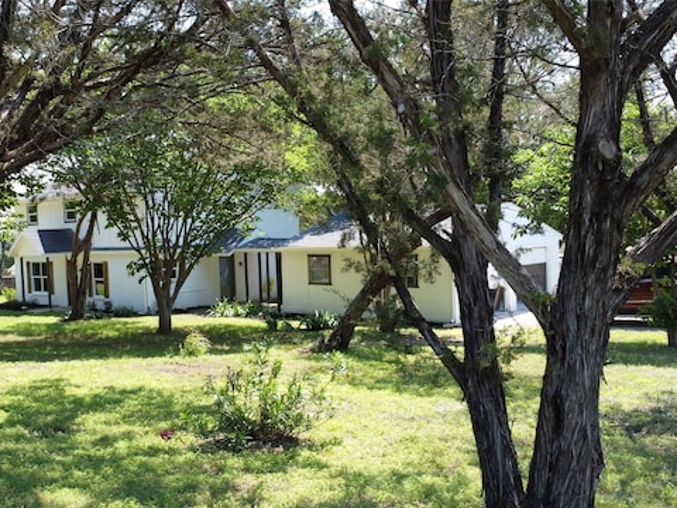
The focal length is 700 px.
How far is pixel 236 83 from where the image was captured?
724 centimetres

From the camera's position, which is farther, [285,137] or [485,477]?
[285,137]

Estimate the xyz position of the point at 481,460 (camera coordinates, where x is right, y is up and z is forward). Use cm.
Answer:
(87, -127, 437)

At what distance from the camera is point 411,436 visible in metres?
7.43

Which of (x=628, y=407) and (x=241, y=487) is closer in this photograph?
(x=241, y=487)

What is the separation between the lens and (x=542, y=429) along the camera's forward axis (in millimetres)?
3938

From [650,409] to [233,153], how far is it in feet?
21.9

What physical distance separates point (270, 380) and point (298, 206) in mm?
9490

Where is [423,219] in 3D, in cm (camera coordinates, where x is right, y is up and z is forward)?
(54, 22, 450)

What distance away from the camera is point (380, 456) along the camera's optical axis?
667cm

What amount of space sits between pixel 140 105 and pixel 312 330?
11.5 m

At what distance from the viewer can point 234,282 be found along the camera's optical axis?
2767 centimetres

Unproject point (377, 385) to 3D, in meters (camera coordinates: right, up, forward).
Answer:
(0.57, -1.97, 10.56)

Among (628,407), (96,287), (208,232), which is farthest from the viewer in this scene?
(96,287)

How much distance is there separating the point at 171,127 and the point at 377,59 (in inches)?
229

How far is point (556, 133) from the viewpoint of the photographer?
981 centimetres

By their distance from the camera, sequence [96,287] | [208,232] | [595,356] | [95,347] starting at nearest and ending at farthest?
[595,356] < [95,347] < [208,232] < [96,287]

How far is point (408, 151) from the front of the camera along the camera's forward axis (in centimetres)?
433

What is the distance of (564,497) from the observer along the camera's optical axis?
3.82 m

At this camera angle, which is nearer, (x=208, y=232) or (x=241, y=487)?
(x=241, y=487)

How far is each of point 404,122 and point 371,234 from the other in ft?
2.67

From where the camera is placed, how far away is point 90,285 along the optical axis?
2747 centimetres

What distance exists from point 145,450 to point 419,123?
170 inches
